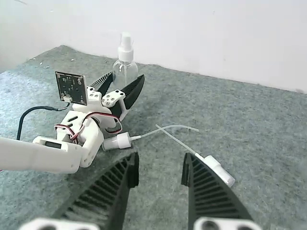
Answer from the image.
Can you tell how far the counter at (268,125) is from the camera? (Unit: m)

0.306 m

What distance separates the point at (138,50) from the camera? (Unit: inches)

19.1 in

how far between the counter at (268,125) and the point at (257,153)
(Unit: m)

0.056 m

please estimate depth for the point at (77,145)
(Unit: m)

0.271 m

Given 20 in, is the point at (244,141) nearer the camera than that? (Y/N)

Y

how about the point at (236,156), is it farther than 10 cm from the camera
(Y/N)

Y

